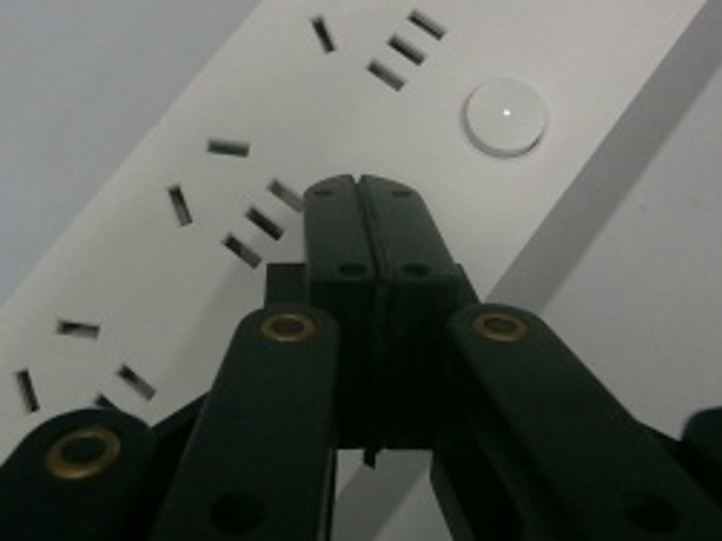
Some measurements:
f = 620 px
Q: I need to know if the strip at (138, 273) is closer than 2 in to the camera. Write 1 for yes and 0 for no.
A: 0
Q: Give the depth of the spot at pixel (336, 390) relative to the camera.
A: about 2.7 in
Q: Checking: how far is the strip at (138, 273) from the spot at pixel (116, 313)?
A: about 0.3 in
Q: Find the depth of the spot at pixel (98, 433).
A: about 2.5 in
